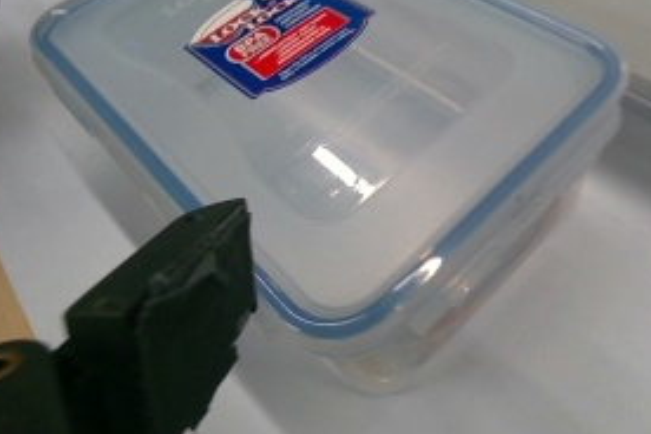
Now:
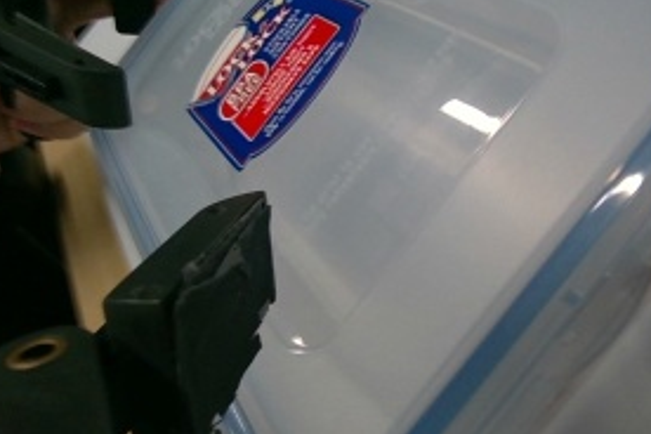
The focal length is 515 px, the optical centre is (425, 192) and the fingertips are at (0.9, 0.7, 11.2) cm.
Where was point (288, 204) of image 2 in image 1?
[309, 126]
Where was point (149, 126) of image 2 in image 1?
[125, 53]
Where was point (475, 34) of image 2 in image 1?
[454, 49]
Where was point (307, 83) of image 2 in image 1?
[321, 50]
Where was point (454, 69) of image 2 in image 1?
[437, 69]
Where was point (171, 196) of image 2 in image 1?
[155, 112]
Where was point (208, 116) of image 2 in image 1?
[213, 56]
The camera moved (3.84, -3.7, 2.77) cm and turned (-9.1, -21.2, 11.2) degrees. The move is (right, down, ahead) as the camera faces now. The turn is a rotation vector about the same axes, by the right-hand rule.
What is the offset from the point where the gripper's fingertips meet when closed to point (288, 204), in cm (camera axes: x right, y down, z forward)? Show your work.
Match in image 1: (309, 126)
Lens distortion: small
With the camera's turn undone = (309, 126) rotated by (9.1, 21.2, -11.2) degrees = (482, 48)
Disparity in x = 482 - 288 = 194 px
Pixels from centre = 482 - 425 = 57 px
Depth = (focal length × move right - pixels from centre × move ahead) / disparity = (515 × 3.84 - 57 × 2.77) / 194 = (1977.6 - 157.89) / 194 = 1819.71 / 194 = 9.4 cm
Right of the camera = (x - centre x) × depth / focal length = (288 - 425) × 9.4 / 515 = -2.5 cm
Down from the camera = (y - centre y) × depth / focal length = (204 - 192) × 9.4 / 515 = 0.2 cm
Offset = (right, down, depth) - fingertips = (-2.5, 0.2, 9.4) - (0.9, 0.7, 11.2) = (-3.4, -0.5, -1.8) cm
Would the fingertips close on that exact spot? maybe
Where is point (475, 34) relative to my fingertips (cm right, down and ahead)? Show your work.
Match in image 1: (454, 49)
Lens distortion: small
With the camera's turn undone = (454, 49) rotated by (9.1, 21.2, -11.2) degrees = (623, -86)
Disparity in x = 623 - 475 = 148 px
Pixels from centre = 623 - 425 = 198 px
Depth = (focal length × move right - pixels from centre × move ahead) / disparity = (515 × 3.84 - 198 × 2.77) / 148 = (1977.6 - 548.46) / 148 = 1429.14 / 148 = 9.7 cm
Right of the camera = (x - centre x) × depth / focal length = (475 - 425) × 9.7 / 515 = 0.9 cm
Down from the camera = (y - centre y) × depth / focal length = (34 - 192) × 9.7 / 515 = -3.0 cm
Offset = (right, down, depth) - fingertips = (0.9, -3.0, 9.7) - (0.9, 0.7, 11.2) = (0.0, -3.7, -1.5) cm
Would the fingertips close on that exact spot? no
